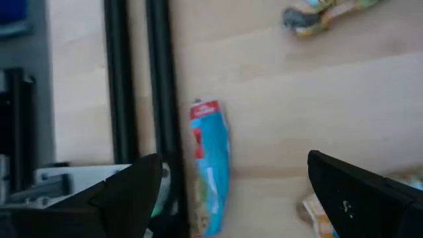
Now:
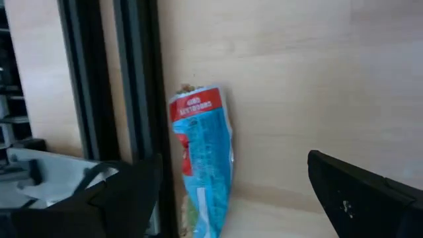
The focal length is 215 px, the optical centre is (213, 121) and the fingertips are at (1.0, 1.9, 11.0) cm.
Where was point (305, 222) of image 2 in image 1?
[288, 187]
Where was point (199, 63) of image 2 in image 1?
[203, 87]
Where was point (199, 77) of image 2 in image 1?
[204, 95]
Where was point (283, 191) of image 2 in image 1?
[270, 166]
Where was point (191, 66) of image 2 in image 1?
[197, 90]
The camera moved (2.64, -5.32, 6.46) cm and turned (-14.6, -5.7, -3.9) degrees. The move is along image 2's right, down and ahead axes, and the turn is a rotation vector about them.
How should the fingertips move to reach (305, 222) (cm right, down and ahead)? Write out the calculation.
In image 1: (288, 187)
Lens distortion: small
Without the rotation = (288, 187) rotated by (14.6, 5.7, 3.9) degrees = (306, 137)
Parallax in y = 137 − 222 = -85 px
Pixels from centre = 137 − 121 = 16 px
Depth = (focal length × move down − pixels from centre × move ahead) / parallax = (215 × (-5.32) − 16 × 6.46) / (-85) = (-1143.8 − 103.36) / (-85) = -1247.16 / (-85) = 14.7 cm
Right of the camera = (x − centre x) × depth / focal length = (305 − 213) × 14.7 / 215 = 6.3 cm
Down from the camera = (y − centre y) × depth / focal length = (222 − 121) × 14.7 / 215 = 6.9 cm
From the fingertips = (right, down, depth) − fingertips = (6.3, 6.9, 14.7) − (1.0, 1.9, 11.0) = (5.3, 5.0, 3.7) cm
Between the fingers? no
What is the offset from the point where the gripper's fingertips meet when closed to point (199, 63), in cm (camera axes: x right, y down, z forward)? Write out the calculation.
In image 1: (203, 87)
Lens distortion: small
Without the rotation = (203, 87) rotated by (14.6, 5.7, 3.9) degrees = (229, 27)
Parallax in y = 27 − 63 = -36 px
Pixels from centre = 27 − 121 = -94 px
Depth = (focal length × move down − pixels from centre × move ahead) / parallax = (215 × (-5.32) − (-94) × 6.46) / (-36) = (-1143.8 − (-607.24)) / (-36) = -536.56 / (-36) = 14.9 cm
Right of the camera = (x − centre x) × depth / focal length = (199 − 213) × 14.9 / 215 = -1.0 cm
Down from the camera = (y − centre y) × depth / focal length = (63 − 121) × 14.9 / 215 = -4.0 cm
From the fingertips = (right, down, depth) − fingertips = (-1.0, -4.0, 14.9) − (1.0, 1.9, 11.0) = (-2.0, -5.9, 3.9) cm
Between the fingers? no
